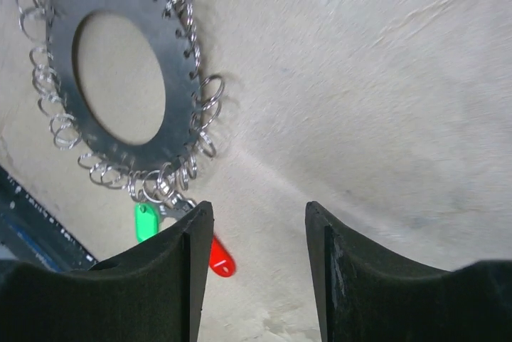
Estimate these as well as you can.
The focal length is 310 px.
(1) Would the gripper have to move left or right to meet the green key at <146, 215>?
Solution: The green key at <146, 215> lies to the gripper's left.
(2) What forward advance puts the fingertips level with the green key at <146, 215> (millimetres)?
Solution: Depth-wise, along the approach, the green key at <146, 215> lies in front of the fingers by 43 mm.
